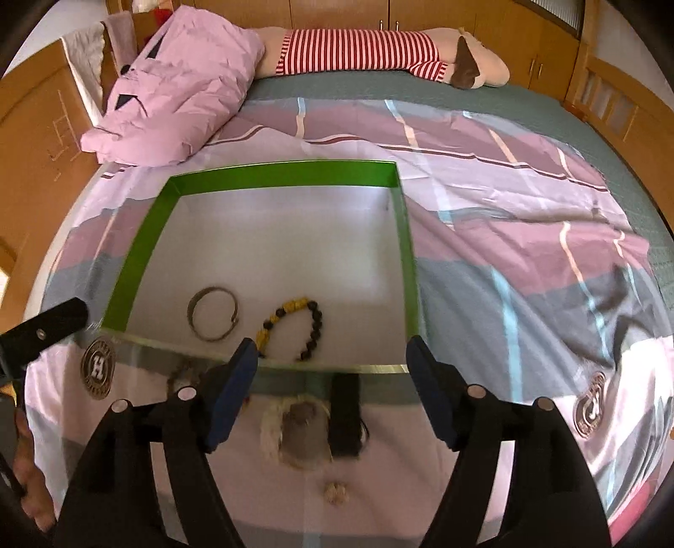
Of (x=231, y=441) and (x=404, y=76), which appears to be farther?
(x=404, y=76)

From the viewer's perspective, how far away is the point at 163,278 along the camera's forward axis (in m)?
0.262

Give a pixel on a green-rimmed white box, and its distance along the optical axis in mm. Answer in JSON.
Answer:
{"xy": [278, 173], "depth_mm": 264}

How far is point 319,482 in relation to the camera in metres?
0.163

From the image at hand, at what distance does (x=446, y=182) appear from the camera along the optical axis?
335 millimetres

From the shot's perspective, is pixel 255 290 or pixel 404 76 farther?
pixel 404 76

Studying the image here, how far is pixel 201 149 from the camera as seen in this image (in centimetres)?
42.4

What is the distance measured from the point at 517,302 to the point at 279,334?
23.4 centimetres

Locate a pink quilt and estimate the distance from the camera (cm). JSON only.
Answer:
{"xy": [177, 89], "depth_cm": 35.9}

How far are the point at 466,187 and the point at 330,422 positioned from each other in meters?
0.350

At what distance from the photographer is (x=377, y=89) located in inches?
21.33

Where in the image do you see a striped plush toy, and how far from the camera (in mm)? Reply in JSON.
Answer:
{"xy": [379, 55], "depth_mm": 597}

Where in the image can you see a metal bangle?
(214, 314)

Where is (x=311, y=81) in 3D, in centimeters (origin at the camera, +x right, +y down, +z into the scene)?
(-6.5, -55.5, 59.5)

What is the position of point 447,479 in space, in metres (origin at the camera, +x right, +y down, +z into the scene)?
(0.097, 0.175, 0.154)

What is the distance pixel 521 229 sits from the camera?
0.269 m

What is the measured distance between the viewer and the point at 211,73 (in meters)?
0.397

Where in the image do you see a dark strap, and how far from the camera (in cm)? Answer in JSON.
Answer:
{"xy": [346, 413], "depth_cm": 14.0}

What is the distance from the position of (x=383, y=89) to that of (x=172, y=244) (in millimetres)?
619

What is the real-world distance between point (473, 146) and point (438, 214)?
0.233 m

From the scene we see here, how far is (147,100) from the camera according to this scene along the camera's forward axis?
349mm
